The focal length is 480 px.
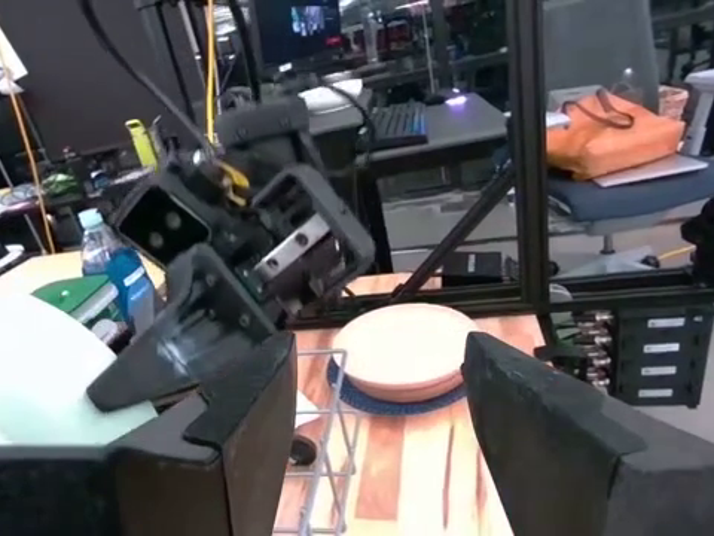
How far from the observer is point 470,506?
475 mm

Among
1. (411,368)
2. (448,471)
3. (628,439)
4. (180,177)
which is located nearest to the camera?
(628,439)

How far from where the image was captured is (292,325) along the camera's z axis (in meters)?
0.839

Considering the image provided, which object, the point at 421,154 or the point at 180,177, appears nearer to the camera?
the point at 180,177

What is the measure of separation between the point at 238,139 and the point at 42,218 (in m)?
2.581

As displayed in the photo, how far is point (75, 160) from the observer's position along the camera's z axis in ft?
7.561

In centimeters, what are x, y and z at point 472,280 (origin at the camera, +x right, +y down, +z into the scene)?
(19.6, 2.2, 84.0)

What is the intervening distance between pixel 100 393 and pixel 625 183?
1.756 m

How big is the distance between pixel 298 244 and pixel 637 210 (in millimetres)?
1666

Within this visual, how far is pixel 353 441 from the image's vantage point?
58.1 centimetres

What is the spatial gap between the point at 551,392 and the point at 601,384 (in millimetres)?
816

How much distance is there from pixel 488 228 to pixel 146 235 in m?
2.739

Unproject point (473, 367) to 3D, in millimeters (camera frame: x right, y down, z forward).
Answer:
(24, 20, 100)

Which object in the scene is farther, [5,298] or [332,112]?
[332,112]

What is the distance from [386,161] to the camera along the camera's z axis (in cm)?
108.3

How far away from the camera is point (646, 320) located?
720mm

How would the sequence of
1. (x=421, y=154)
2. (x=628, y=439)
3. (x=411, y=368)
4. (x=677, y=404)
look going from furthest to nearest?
(x=421, y=154) → (x=677, y=404) → (x=411, y=368) → (x=628, y=439)

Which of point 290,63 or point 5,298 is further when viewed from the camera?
point 290,63

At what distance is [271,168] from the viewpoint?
0.302m

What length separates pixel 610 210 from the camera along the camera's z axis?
62.84 inches

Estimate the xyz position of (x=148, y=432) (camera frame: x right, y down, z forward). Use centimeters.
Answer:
(-2.8, 2.2, 6.1)

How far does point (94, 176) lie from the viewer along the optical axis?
2332 millimetres

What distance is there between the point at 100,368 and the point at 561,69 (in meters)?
2.218
